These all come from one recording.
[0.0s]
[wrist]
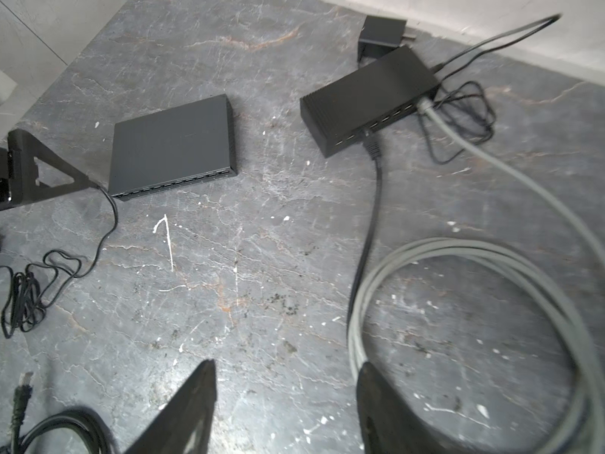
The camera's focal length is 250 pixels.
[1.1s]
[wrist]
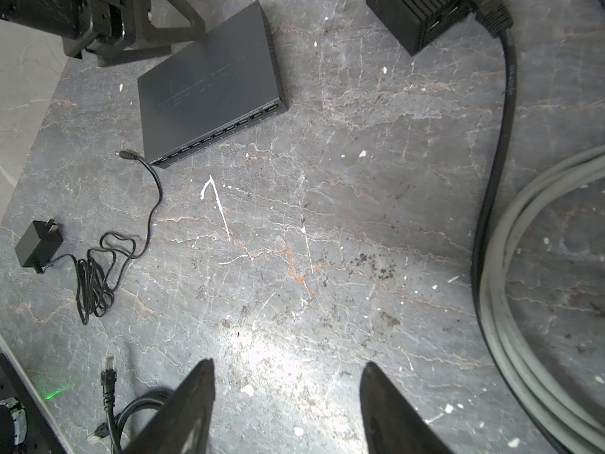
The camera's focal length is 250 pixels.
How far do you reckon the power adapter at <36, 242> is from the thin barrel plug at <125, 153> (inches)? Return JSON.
{"answer_in": 6.3}

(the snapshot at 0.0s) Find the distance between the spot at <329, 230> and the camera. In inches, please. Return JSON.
{"answer_in": 11.0}

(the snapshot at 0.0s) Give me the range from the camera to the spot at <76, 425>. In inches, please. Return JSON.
{"answer_in": 9.4}

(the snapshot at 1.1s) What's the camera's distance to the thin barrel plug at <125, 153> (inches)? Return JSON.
{"answer_in": 12.1}

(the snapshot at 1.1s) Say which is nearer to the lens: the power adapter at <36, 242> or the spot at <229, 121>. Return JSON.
{"answer": "spot at <229, 121>"}

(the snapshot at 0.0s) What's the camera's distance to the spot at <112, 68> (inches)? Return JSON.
{"answer_in": 15.8}

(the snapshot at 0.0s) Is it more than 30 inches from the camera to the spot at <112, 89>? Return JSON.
{"answer": false}

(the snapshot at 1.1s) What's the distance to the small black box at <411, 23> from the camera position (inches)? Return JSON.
{"answer_in": 7.4}

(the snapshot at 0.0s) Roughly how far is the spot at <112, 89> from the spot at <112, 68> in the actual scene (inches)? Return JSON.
{"answer_in": 1.7}

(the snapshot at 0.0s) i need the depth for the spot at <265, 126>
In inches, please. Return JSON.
{"answer_in": 12.9}

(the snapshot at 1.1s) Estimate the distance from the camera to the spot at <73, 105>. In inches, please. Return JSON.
{"answer_in": 14.0}

